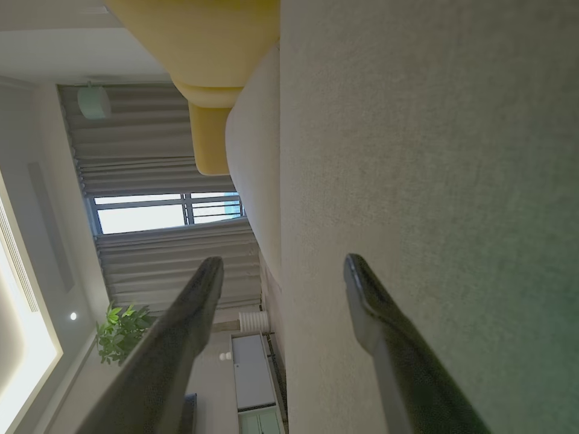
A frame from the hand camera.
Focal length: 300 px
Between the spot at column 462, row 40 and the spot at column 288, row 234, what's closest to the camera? The spot at column 462, row 40.
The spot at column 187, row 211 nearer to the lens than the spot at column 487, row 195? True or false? False.
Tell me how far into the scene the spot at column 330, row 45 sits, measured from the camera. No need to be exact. 0.20m.
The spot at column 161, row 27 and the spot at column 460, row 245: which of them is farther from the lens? The spot at column 161, row 27.
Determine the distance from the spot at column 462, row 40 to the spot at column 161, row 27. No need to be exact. 0.67m.
